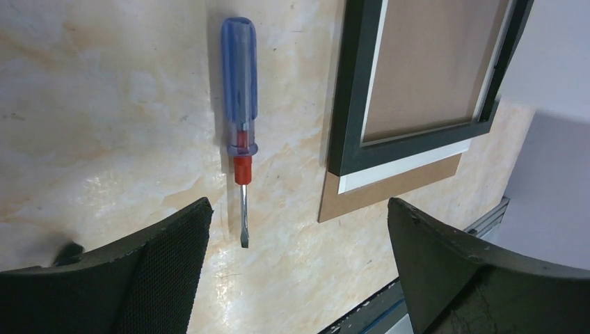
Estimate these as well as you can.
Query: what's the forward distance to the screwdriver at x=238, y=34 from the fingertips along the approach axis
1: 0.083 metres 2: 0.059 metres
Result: 1
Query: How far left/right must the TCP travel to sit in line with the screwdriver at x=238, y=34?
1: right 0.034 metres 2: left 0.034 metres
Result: 2
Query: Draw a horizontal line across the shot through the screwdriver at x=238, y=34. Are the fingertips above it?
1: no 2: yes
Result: 1
